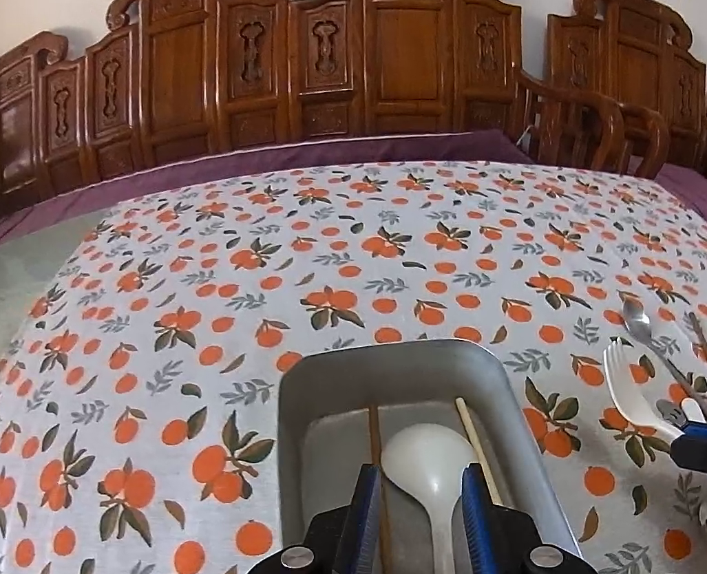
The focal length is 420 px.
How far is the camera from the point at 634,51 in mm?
1090

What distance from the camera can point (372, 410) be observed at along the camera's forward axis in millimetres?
260

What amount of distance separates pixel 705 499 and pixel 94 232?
2.534 ft

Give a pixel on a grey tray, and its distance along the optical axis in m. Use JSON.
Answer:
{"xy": [286, 428], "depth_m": 0.208}

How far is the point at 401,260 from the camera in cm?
41.4

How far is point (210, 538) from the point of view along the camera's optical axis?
0.20 meters

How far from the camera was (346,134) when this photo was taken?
1.24 meters

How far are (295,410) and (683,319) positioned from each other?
1.218ft

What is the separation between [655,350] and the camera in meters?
0.29

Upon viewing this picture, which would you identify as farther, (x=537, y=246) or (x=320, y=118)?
(x=320, y=118)

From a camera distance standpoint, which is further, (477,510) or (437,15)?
(437,15)

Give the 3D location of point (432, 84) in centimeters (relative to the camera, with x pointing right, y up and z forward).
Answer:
(21.3, 63.1, 118.4)

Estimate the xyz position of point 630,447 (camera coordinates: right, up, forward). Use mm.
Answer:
(182, -100, 220)

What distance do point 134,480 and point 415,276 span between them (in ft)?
0.95

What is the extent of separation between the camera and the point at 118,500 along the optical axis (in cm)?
21.8

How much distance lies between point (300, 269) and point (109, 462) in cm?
24.6

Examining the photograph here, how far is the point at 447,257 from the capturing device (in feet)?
1.36

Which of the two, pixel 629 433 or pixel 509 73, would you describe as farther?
pixel 509 73

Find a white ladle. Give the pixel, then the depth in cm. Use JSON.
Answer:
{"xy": [431, 448], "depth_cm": 21.4}
